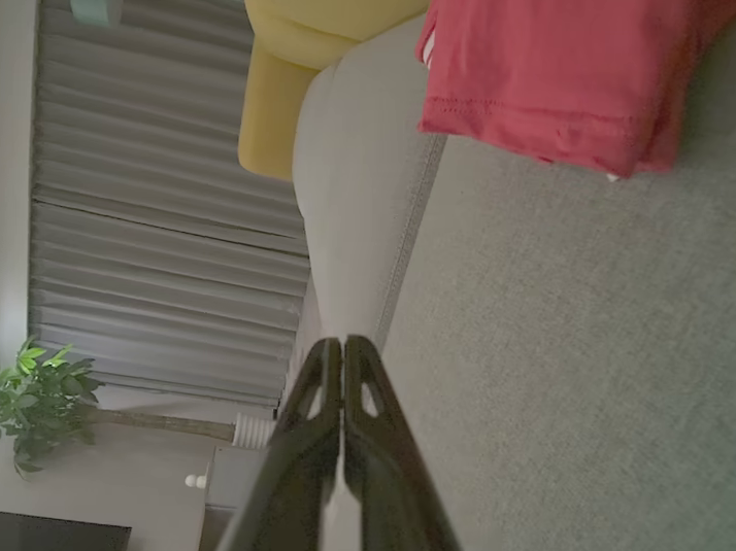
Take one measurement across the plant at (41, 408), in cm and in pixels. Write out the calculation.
True size ≈ 72.3 cm
Edge pixels: (35, 471), (47, 358)
Size in the image = sqrt((47 - 35)^2 + (471 - 358)^2) = 114 px
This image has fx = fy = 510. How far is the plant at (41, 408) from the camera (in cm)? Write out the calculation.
Distance = focal length * true size / size in the image = 510 * 72.3 / 114 = 323.4 cm
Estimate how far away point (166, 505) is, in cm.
313.1
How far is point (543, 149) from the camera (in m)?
0.170
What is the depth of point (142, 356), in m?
4.113
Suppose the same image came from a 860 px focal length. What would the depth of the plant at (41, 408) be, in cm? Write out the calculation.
Distance = focal length * true size / size in the image = 860 * 72.3 / 114 = 545.4 cm
